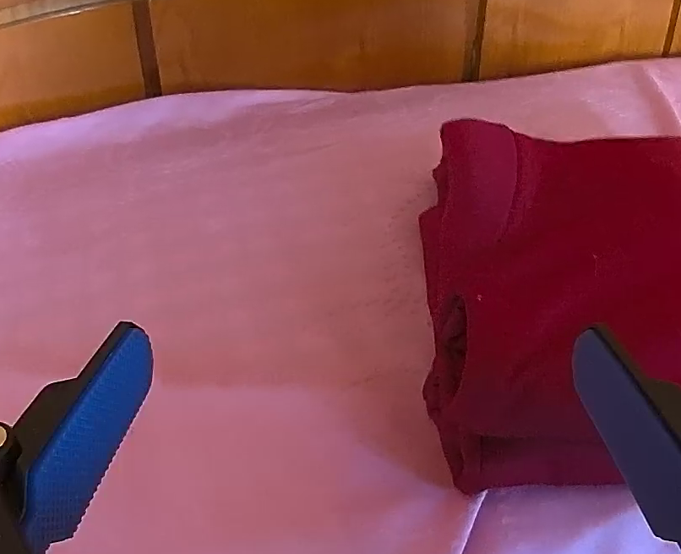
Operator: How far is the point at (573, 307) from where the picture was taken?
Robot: ~22.7 cm.
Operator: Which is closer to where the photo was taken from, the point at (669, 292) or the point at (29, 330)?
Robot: The point at (669, 292).
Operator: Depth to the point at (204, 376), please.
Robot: ~27.9 cm.
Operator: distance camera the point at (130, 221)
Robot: ~37.2 cm.
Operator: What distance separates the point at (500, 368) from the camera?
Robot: ~20.8 cm.
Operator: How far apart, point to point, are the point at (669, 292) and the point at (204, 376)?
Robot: ~25.0 cm.
